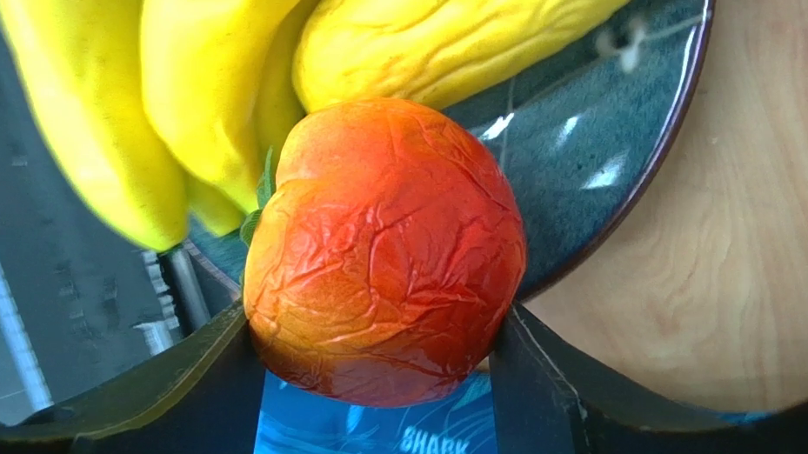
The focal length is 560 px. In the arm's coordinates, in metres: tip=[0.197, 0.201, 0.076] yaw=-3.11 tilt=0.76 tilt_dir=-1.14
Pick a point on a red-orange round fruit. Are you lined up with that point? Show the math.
Red-orange round fruit: pixel (384, 249)
Spot straight below the gripper: (372, 311)
Gap right in the image ≈ 0.015 m
Gap up in the image ≈ 0.024 m
Image right, in the arm's axes = (cos(yaw), sin(yaw)) = (cos(-3.11), sin(-3.11)) = (-1.000, -0.032)
Image up, in the arm's axes = (-sin(yaw), cos(yaw)) = (0.032, -1.000)
Move = gap right × image right + gap up × image up = 0.015 × (-1.000, -0.032) + 0.024 × (0.032, -1.000) = (-0.014, -0.024) m
Goal = tip + move = (0.197, 0.201) + (-0.014, -0.024) = (0.183, 0.177) m
Length of the move = √((-0.014)² + (-0.024)²) = 0.028 m
Lined up (within 0.02 m)? 0.028 ≥ 0.02, so no
